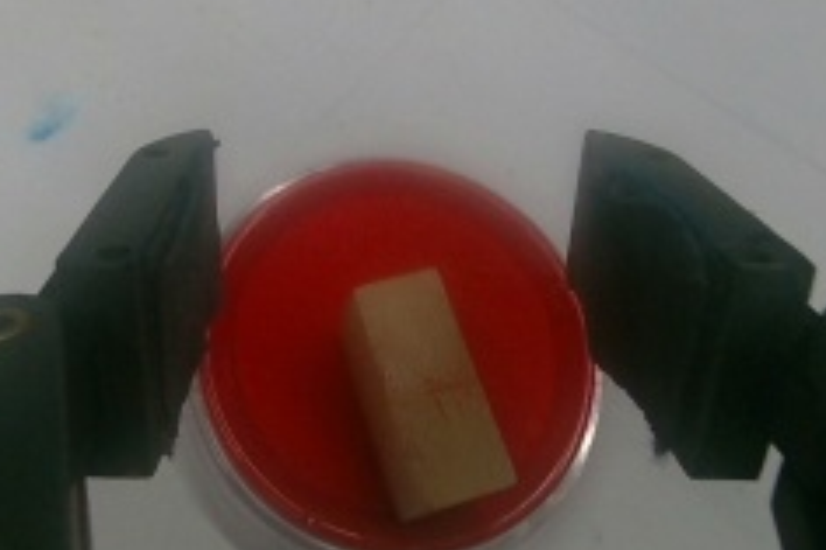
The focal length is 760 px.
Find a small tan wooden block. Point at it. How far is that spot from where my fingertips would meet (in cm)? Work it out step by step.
Where the fingertips would meet: at (394, 212), depth ≈ 11.2 cm
Small tan wooden block: at (425, 408), depth ≈ 11.5 cm
Ahead = object depth - fingertip depth = 11.5 - 11.2 = 0.3 cm
Right of the fingertips ≈ 0.5 cm
Down from the fingertips ≈ 3.0 cm
Straight-line distance = √(ahead² + right² + down²) = √(0.3² + 0.5² + 3.0²) = 3.1 cm
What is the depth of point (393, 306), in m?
0.123
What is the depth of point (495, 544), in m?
0.142
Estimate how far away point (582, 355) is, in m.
0.146
